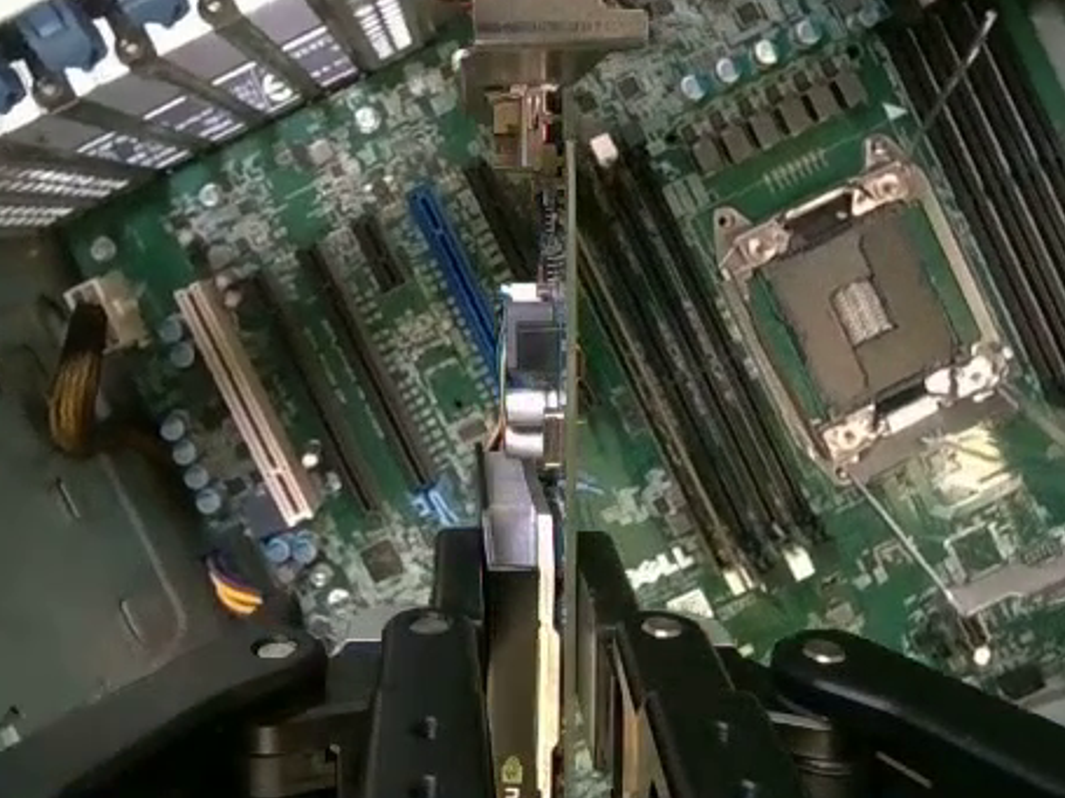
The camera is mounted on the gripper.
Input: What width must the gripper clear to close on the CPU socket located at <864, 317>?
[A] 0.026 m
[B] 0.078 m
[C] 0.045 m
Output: [B] 0.078 m
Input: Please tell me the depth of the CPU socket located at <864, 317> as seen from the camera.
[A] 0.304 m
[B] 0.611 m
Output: [A] 0.304 m
